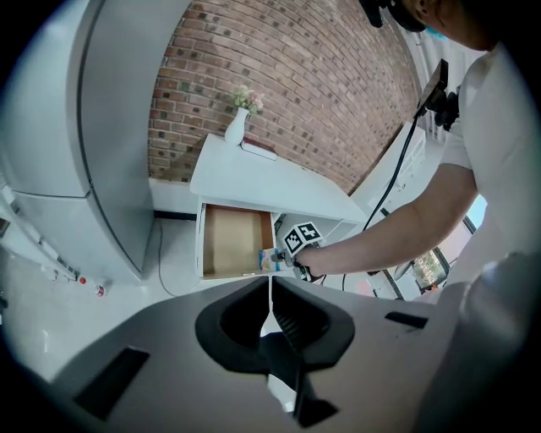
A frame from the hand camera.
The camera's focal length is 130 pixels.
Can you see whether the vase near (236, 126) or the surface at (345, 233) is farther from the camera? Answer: The surface at (345, 233).
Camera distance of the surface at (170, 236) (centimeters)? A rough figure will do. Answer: 90 centimeters.
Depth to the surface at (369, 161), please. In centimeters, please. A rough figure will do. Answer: 144 centimeters.
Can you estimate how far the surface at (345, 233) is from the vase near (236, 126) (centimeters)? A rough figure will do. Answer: 125 centimeters.
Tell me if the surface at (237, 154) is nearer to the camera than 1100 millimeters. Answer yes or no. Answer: Yes.
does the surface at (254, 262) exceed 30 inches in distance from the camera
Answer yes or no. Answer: No.
